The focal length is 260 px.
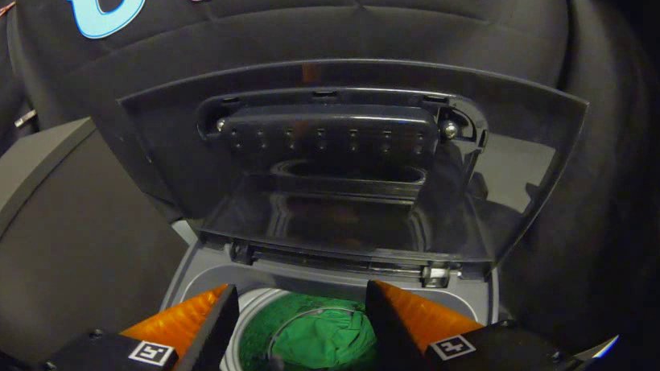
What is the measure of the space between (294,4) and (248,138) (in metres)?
0.457

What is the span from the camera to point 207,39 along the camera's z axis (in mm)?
468

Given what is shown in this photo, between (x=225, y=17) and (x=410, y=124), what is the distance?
54.9cm

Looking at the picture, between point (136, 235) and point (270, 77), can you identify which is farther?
point (136, 235)

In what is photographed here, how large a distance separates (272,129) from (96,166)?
204 millimetres

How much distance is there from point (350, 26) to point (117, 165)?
1.725ft

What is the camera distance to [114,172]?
21.6cm

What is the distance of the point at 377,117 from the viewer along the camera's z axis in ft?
0.547

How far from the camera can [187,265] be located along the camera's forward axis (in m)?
0.286

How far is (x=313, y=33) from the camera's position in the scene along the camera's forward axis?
0.471m

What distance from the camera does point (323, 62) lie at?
15.4cm

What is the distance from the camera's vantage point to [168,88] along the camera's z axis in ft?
0.571

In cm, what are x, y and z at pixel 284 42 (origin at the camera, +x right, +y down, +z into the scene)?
(-9.3, -36.6, 48.8)

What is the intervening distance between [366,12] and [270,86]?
44.1 cm

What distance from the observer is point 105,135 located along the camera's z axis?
0.677m

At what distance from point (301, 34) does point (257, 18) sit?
0.355ft

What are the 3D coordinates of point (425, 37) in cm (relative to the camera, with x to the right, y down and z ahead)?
(22.6, -37.4, 46.0)

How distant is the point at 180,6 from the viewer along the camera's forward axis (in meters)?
0.386

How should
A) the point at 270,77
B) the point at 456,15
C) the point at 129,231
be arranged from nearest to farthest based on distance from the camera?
the point at 270,77 < the point at 129,231 < the point at 456,15

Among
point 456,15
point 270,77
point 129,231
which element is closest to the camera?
point 270,77

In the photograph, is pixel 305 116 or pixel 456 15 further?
pixel 456 15

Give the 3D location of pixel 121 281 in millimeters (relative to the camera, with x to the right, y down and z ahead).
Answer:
(-248, 140, 216)

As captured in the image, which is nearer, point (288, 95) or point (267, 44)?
point (288, 95)
